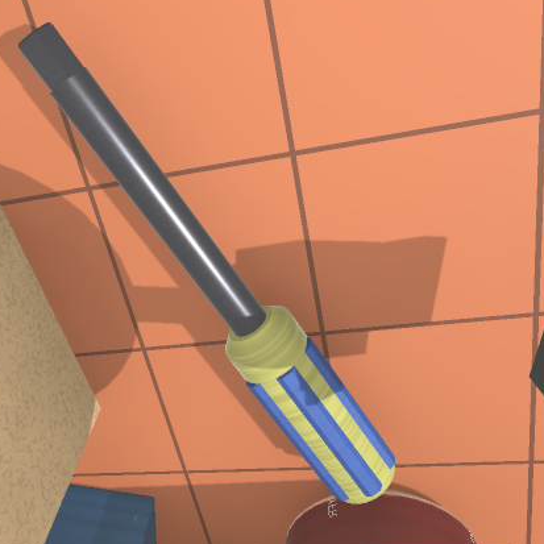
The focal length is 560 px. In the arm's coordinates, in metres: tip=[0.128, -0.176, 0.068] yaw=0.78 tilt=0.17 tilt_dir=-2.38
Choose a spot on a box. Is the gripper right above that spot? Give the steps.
Box: at (13, 354)
Going straight down, the gripper lands at: (263, 260)
Error right in the image ≈ -0.054 m
Error up in the image ≈ -0.016 m
Image right, in the arm's axes = (cos(yaw), sin(yaw)) = (cos(0.78), sin(0.78)) = (0.711, 0.703)
Image up, in the arm's axes = (-sin(yaw), cos(yaw)) = (-0.703, 0.711)
Move = error right × image right + error up × image up = -0.054 × (0.711, 0.703) + (-0.016) × (-0.703, 0.711) = (-0.027, -0.049) m
Goal = tip + move = (0.128, -0.176) + (-0.027, -0.049) = (0.101, -0.225) m
Distance to move = √((-0.027)² + (-0.049)²) = 0.056 m
Lined up (within 0.02 m)? 0.056 ≥ 0.02, so no
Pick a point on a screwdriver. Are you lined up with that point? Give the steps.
Screwdriver: at (254, 329)
Going straight down, the gripper lands at: (263, 260)
Error right in the image ≈ -0.001 m
Error up in the image ≈ -0.011 m
Image right, in the arm's axes = (cos(yaw), sin(yaw)) = (cos(0.78), sin(0.78)) = (0.711, 0.703)
Image up, in the arm's axes = (-sin(yaw), cos(yaw)) = (-0.703, 0.711)
Move = error right × image right + error up × image up = -0.001 × (0.711, 0.703) + (-0.011) × (-0.703, 0.711) = (0.007, -0.009) m
Goal = tip + move = (0.128, -0.176) + (0.007, -0.009) = (0.135, -0.185) m
Distance to move = √(0.007² + (-0.009)²) = 0.011 m
Lined up (within 0.02 m)? 0.011 < 0.02, so yes
